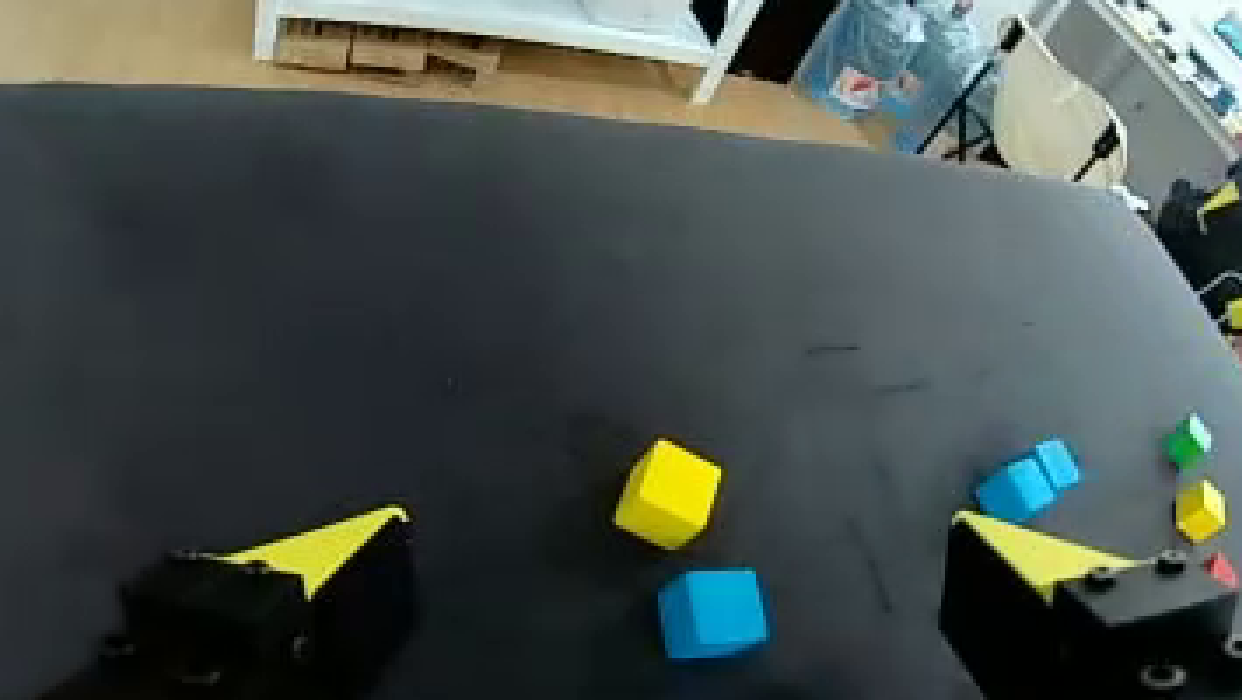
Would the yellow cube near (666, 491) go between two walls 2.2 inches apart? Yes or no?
Yes

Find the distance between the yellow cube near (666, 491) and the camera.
That's 10.9 inches.

